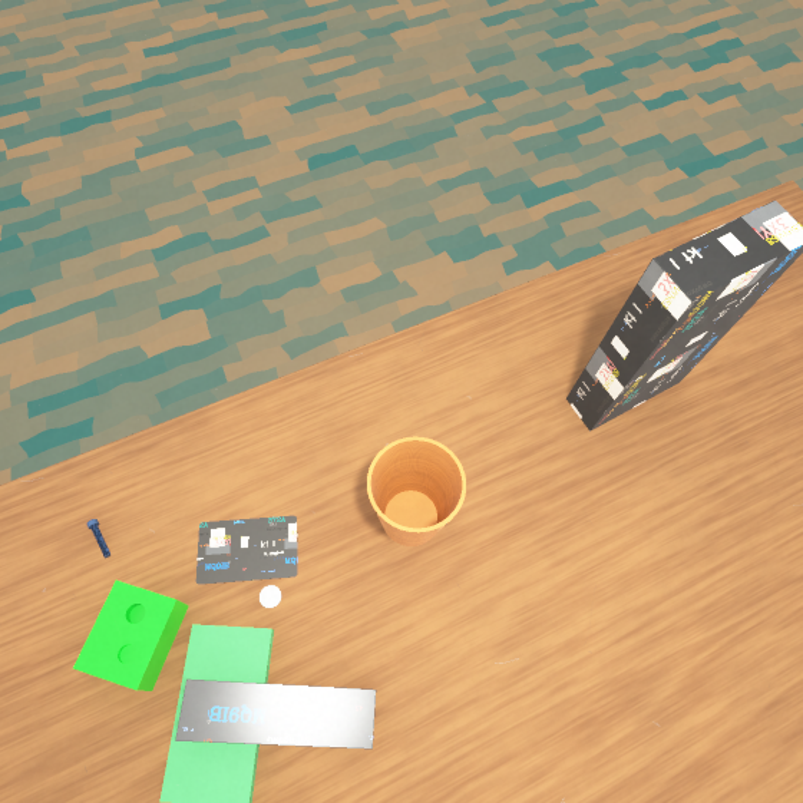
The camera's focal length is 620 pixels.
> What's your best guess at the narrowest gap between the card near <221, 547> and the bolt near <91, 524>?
0.07 meters
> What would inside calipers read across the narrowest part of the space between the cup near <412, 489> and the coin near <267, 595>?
0.10 meters
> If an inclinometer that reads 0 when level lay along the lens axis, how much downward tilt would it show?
64 deg
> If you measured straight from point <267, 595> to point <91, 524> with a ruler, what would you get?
0.17 meters
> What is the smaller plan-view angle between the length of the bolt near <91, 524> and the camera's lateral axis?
56 deg
